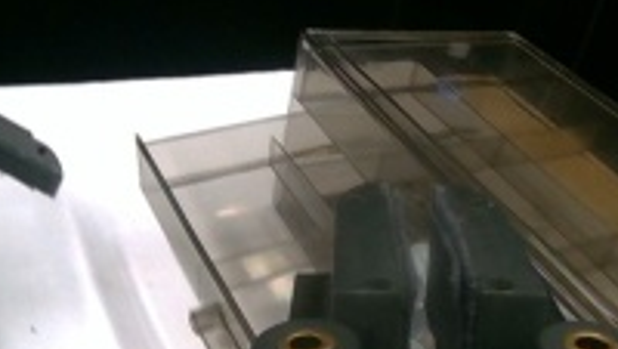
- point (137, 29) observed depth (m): 1.20
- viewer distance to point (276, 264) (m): 0.32
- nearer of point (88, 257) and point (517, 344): point (517, 344)
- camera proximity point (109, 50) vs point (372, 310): point (372, 310)
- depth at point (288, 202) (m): 0.33
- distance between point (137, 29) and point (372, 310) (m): 1.19
